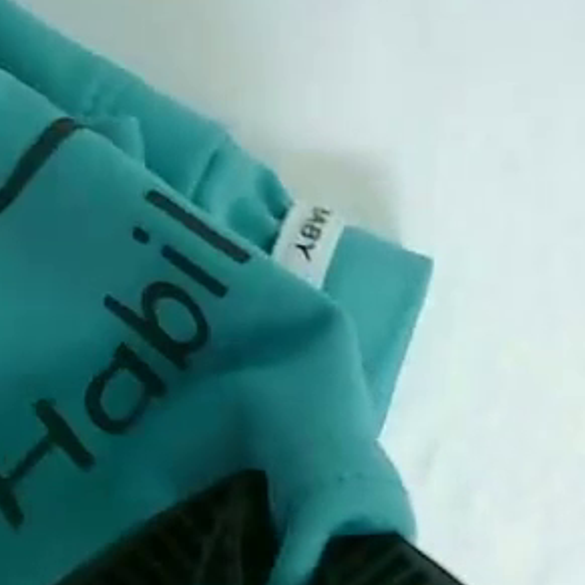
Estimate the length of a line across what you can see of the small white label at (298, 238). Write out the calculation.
True size ≈ 1.0 cm
Edges: (279, 231), (333, 252)
Size in the image = √((333 - 279)² + (252 - 231)²) = 58 px
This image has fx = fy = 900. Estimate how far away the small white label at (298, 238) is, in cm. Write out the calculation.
Depth = focal length · true size / size in the image = 900 · 1.0 / 58 = 15.5 cm
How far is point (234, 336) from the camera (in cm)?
15.1
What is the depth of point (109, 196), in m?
0.149
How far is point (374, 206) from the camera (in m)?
0.175
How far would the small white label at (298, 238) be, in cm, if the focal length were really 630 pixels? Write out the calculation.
Depth = focal length · true size / size in the image = 630 · 1.0 / 58 = 10.9 cm
